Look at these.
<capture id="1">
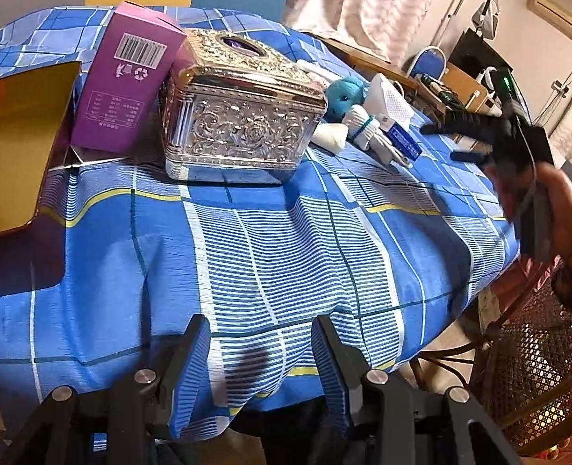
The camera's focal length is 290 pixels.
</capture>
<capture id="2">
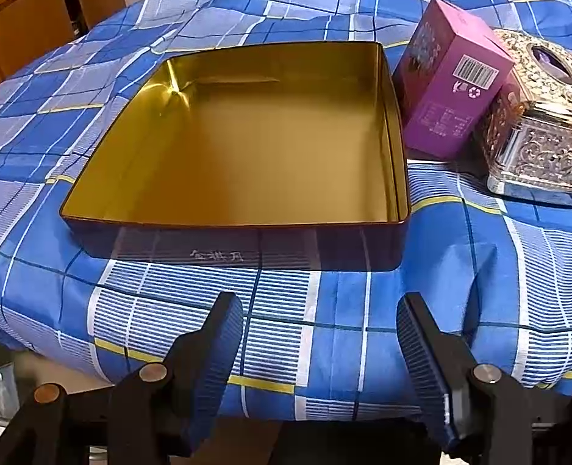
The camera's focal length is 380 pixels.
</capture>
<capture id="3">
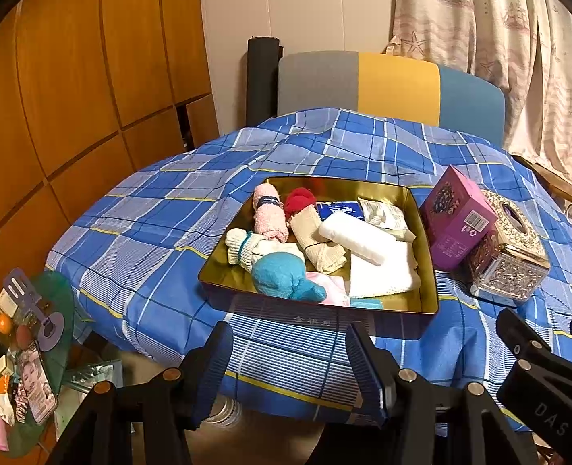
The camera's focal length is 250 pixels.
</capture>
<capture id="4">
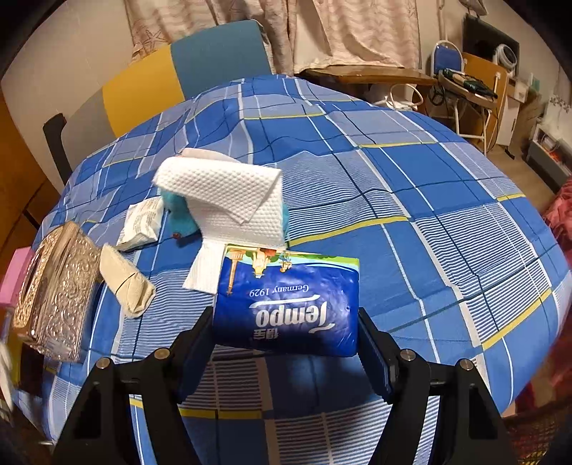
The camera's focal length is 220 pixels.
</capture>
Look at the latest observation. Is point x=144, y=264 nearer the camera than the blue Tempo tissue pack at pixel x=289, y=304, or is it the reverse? The blue Tempo tissue pack at pixel x=289, y=304
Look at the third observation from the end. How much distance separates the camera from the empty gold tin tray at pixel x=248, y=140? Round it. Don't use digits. Thirty-eight centimetres
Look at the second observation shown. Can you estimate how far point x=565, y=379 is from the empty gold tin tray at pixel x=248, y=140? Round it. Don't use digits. Thirty-six centimetres
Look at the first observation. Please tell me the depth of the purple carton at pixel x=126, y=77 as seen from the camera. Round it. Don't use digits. Sixteen centimetres
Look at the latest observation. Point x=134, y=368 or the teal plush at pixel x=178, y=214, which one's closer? Point x=134, y=368
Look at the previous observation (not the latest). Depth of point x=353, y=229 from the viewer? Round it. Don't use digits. Thirty-two centimetres
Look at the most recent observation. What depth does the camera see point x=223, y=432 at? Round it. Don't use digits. Twelve centimetres
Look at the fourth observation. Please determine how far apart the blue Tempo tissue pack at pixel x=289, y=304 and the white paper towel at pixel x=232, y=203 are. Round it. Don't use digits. Twelve centimetres
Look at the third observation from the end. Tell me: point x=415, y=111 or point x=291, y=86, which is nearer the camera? Point x=415, y=111
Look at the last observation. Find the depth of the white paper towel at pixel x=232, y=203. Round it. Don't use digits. Nineteen centimetres
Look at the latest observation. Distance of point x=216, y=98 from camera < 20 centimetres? No
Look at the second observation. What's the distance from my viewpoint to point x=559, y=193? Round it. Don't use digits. Twenty-seven centimetres
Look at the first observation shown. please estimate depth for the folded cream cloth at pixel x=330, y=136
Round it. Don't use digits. Thirty-four centimetres
